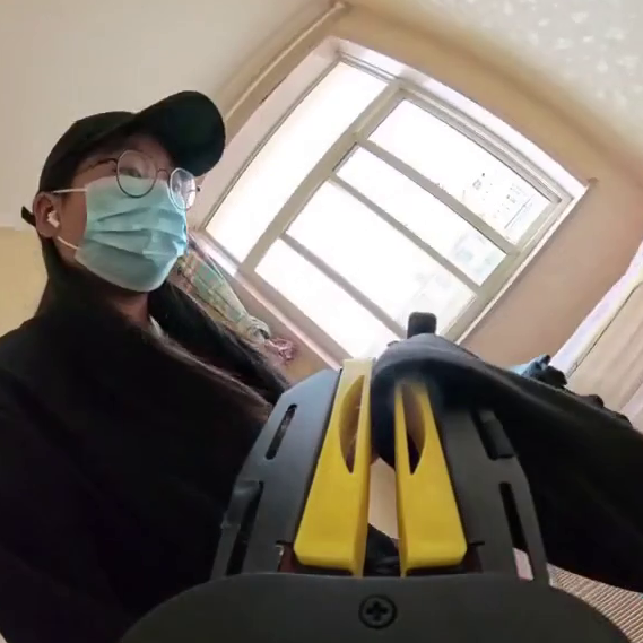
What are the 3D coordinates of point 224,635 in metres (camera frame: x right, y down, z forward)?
(-0.019, 0.050, 0.036)

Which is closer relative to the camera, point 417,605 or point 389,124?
point 417,605

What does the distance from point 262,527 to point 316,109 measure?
261.7cm

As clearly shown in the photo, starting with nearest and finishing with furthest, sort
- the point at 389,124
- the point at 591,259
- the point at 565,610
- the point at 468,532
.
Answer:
the point at 565,610, the point at 468,532, the point at 591,259, the point at 389,124

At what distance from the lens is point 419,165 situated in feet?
5.936

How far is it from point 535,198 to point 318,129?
4.993ft

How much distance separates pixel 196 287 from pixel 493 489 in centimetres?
218.5

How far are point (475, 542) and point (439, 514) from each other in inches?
0.41

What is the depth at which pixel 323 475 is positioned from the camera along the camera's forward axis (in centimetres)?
7.1

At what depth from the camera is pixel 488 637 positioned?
28 mm

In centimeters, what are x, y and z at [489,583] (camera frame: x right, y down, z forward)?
(2.7, 4.4, 3.7)

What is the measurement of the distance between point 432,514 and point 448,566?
0.012m

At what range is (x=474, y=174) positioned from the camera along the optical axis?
1669 mm

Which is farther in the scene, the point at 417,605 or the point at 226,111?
the point at 226,111

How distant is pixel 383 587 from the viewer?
4.1 centimetres

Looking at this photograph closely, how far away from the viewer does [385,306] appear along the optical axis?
185.5cm

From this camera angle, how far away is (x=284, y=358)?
1938mm

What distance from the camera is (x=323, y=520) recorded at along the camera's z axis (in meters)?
0.061

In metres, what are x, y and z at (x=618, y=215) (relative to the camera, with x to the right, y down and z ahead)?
(1.490, -0.632, 1.143)

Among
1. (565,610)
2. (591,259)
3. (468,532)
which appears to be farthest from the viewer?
(591,259)

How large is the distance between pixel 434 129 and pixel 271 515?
2253 mm

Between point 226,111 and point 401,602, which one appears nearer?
point 401,602

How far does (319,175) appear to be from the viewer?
81.47 inches
